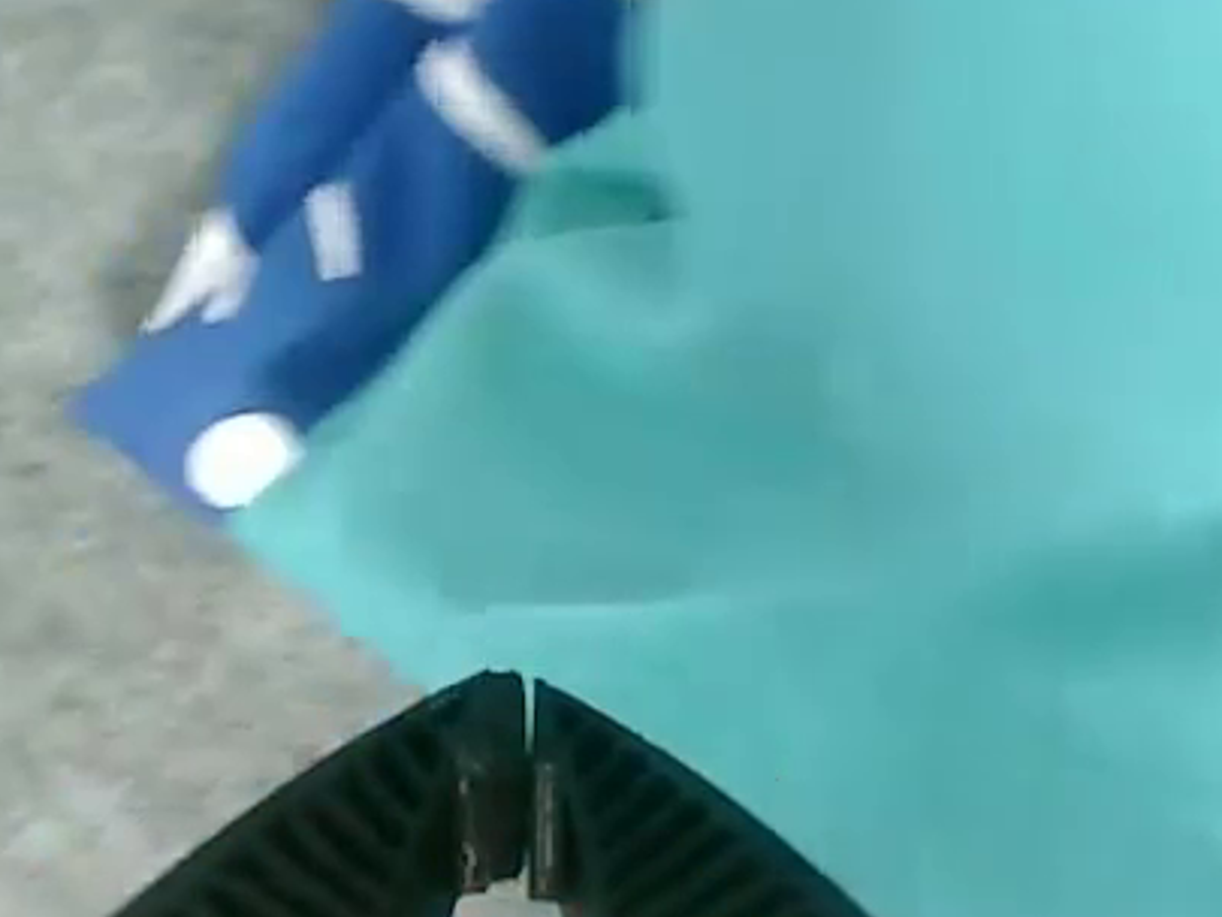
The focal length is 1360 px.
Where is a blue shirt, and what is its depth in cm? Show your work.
Pixel: (493, 37)
Edge pixels: (317, 37), (527, 174)
Size in the image = √((527 − 317)² + (174 − 37)²) = 251 px
True size ≈ 2.6 cm
Distance from the camera = focal length × true size / size in the image = 1360 × 2.6 / 251 = 14.1 cm
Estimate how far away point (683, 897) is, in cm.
10.2
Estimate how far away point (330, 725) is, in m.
0.183
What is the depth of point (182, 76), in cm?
15.2
